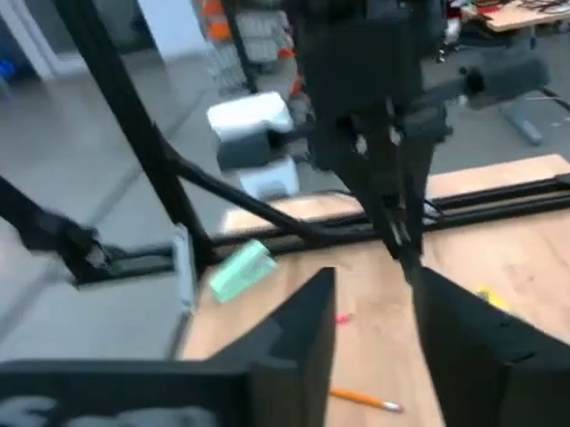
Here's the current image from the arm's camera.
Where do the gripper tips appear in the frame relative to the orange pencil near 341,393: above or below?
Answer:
above
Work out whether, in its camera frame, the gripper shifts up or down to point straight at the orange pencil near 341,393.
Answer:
down
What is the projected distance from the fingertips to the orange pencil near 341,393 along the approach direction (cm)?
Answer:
27.6
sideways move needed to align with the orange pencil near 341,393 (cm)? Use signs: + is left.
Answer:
0.5
